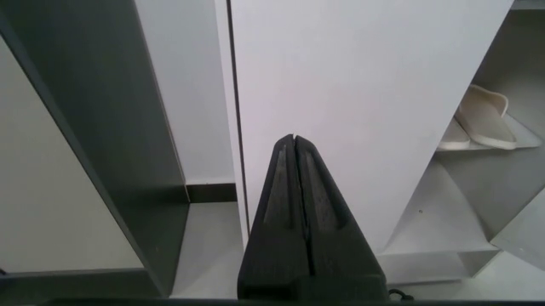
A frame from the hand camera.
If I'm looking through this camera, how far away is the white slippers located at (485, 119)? 17.5 inches
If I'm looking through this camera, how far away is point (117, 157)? 15.1 inches
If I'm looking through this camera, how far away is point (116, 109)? 15.0 inches
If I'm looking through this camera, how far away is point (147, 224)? 18.9 inches
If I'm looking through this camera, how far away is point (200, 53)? 19.4 inches
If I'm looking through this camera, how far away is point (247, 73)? 9.8 inches
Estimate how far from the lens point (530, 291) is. 23.5 inches
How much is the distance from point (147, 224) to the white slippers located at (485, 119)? 23.1 inches
